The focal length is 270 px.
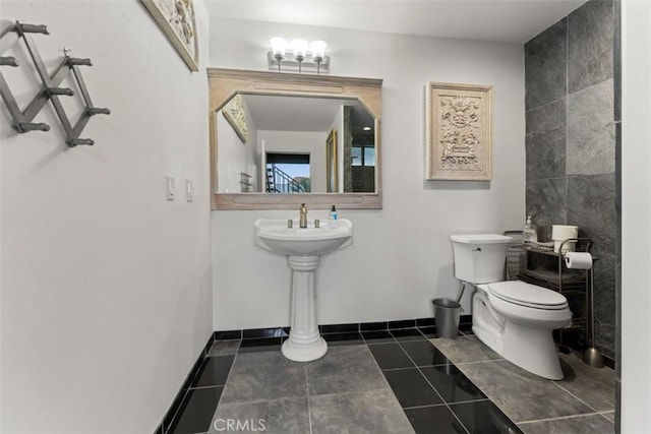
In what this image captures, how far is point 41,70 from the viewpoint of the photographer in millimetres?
603

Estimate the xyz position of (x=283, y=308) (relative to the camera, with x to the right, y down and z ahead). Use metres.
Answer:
(-0.33, 0.71, 2.12)

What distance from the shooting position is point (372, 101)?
2127 millimetres

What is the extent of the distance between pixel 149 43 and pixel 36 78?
65cm

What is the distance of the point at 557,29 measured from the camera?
2.07 metres

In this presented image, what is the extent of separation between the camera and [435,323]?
2.18m

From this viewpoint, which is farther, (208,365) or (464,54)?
(464,54)

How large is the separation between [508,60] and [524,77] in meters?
0.21

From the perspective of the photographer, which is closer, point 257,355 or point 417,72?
point 257,355

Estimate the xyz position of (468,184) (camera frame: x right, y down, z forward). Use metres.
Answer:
(1.20, -0.27, 2.29)

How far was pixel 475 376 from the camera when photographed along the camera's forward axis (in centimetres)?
161

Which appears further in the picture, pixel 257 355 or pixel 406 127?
pixel 406 127

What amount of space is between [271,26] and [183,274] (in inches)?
73.3

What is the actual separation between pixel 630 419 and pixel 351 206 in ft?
5.65

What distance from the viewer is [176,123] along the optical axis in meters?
1.40

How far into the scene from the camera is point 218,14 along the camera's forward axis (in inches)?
77.9

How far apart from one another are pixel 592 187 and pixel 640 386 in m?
1.90

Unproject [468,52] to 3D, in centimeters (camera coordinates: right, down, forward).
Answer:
(119, -138, 229)

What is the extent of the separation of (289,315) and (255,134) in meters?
1.41

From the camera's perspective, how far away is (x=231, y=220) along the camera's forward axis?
205 centimetres

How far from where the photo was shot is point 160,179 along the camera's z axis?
1214 mm
